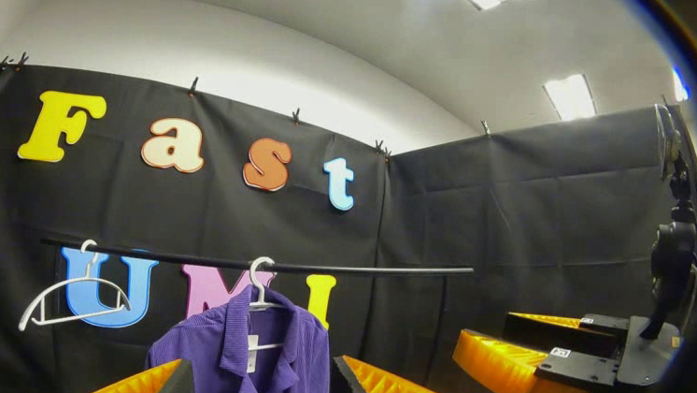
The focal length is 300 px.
the black rail at (273, 267) distance from viewpoint: 20 inches
farther item, point (333, 183) vs the purple jacket at (249, 388): Point (333, 183)
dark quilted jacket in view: False
point (302, 48) camera distance: 81 inches
